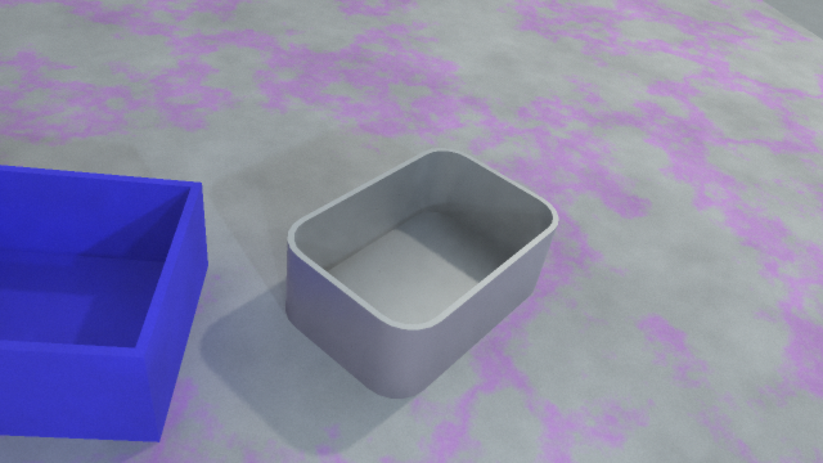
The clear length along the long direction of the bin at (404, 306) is 11 centimeters.
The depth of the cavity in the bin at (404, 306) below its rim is 4 centimeters.
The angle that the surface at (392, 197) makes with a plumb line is 0°.
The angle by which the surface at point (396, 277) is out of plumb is 90°.
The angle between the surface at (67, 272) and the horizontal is 0°.
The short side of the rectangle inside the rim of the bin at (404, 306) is 7 centimeters.
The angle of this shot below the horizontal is 40°.
